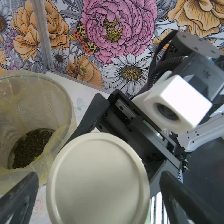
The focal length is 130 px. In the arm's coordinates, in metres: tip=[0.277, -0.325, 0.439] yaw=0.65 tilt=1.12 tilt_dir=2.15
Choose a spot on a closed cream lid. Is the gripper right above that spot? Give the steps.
Closed cream lid: pixel (98, 178)
Where the gripper would land: (101, 179)
Gap right in the picture: about -0.002 m
Gap up in the picture: about 0.000 m
Picture right, in the arm's axes = (cos(yaw), sin(yaw)) = (cos(0.65), sin(0.65)) = (0.796, 0.605)
Picture up, in the arm's axes = (-sin(yaw), cos(yaw)) = (-0.605, 0.796)
Move = gap right * picture right + gap up * picture up = -0.002 * (0.796, 0.605) + 0.000 * (-0.605, 0.796) = (-0.002, -0.001) m
Target = tip + move = (0.277, -0.325) + (-0.002, -0.001) = (0.275, -0.326) m
Distance to move = sqrt((-0.002)^2 + (-0.001)^2) = 0.002 m
Lined up (within 0.02 m)? 0.002 < 0.02, so yes
